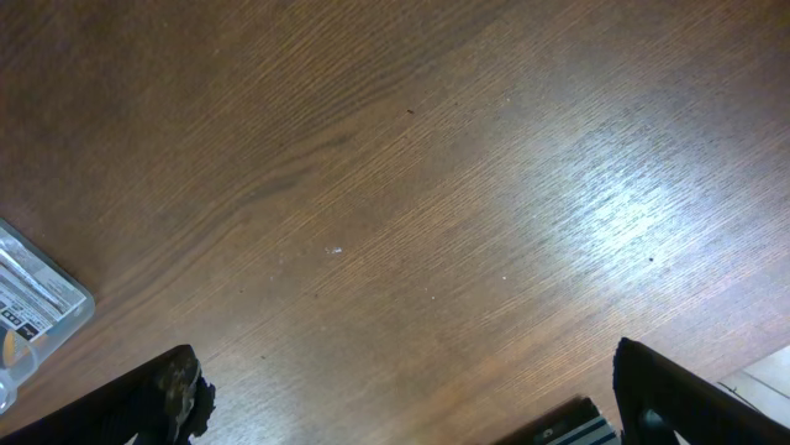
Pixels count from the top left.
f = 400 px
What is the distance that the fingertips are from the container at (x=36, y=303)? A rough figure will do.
30 cm
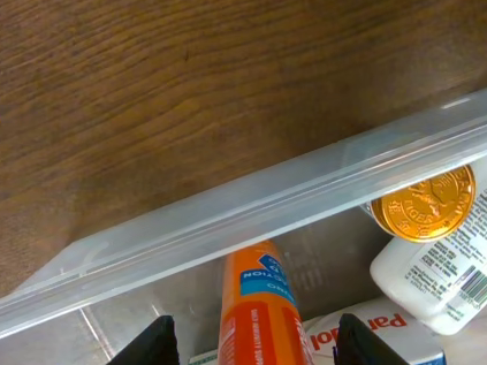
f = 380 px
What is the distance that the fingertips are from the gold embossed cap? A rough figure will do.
9 cm
